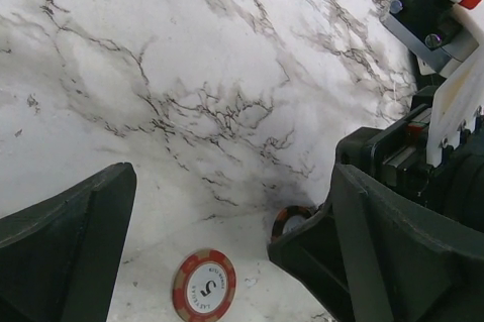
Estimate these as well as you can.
the stray poker chip at x=204, y=283 left or right of hand = Left.
finger-to-marble gap = 11.2 cm.
